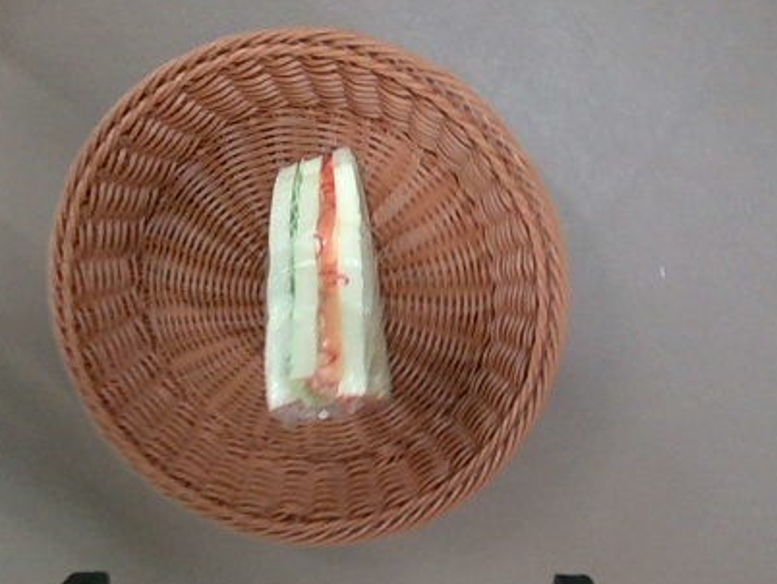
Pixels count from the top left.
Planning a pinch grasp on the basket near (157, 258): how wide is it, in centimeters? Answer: around 28.9 cm
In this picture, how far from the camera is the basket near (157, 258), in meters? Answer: around 0.462 m
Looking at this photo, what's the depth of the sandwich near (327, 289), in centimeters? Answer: around 37.0 cm
